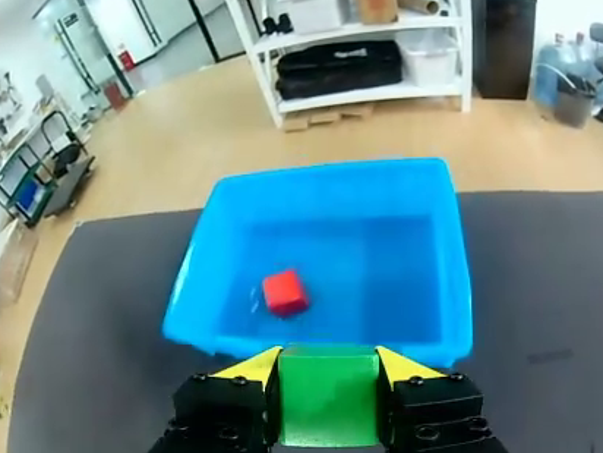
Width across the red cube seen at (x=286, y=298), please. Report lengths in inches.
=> ~1.4 inches
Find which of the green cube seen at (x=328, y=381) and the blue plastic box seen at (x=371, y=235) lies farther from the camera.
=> The blue plastic box
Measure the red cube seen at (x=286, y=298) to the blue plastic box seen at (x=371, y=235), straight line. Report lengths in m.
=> ~0.107 metres
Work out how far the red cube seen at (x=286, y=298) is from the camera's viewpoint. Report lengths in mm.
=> ~253 millimetres
